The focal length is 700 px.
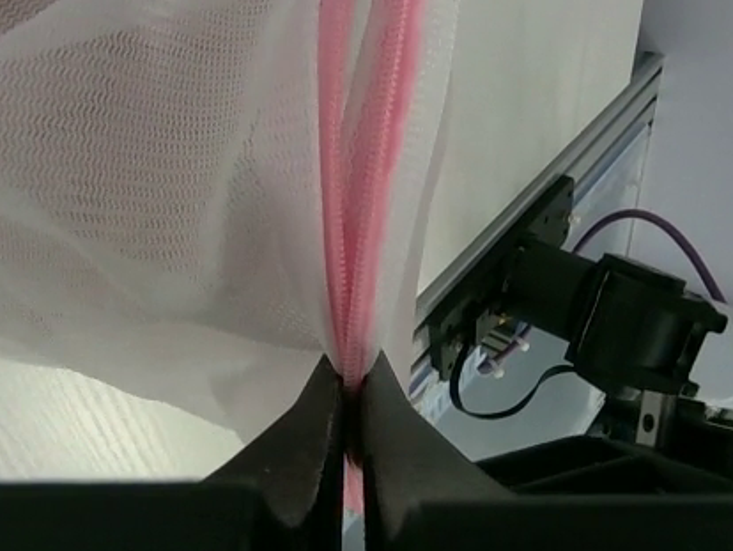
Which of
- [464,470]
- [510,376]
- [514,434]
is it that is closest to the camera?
[464,470]

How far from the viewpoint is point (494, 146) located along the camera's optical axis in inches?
18.16

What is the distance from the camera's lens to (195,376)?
285 mm

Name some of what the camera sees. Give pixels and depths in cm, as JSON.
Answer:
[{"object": "laundry bag", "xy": [84, 133], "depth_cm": 21.4}]

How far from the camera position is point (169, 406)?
0.298 m

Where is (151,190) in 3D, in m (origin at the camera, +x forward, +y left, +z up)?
(0.234, 0.073, 0.029)

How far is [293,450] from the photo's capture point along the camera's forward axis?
0.091 metres

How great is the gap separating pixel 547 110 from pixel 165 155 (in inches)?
13.92

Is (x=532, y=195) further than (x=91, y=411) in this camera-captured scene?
Yes

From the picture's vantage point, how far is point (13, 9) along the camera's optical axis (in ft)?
0.615

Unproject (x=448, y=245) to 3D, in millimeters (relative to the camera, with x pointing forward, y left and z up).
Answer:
(463, -55, 20)

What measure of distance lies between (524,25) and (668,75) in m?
0.336

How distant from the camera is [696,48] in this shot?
26.08 inches

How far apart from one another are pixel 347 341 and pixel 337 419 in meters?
0.029

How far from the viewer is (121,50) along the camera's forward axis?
215 mm

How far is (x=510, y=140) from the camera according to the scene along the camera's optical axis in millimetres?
479

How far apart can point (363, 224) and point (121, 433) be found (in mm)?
193

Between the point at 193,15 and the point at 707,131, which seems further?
the point at 707,131
